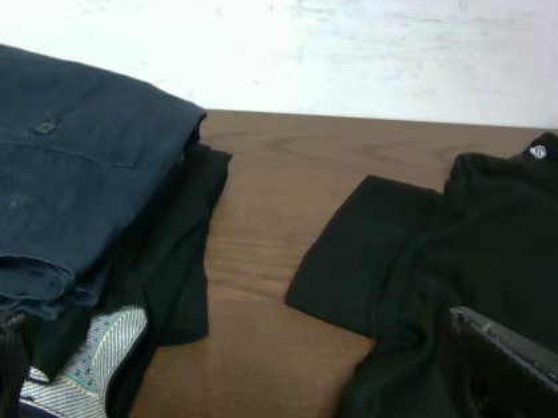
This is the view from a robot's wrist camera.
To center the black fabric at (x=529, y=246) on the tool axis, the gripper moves 25.8cm right and 14.8cm down.
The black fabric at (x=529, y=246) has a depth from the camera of 37.9cm.
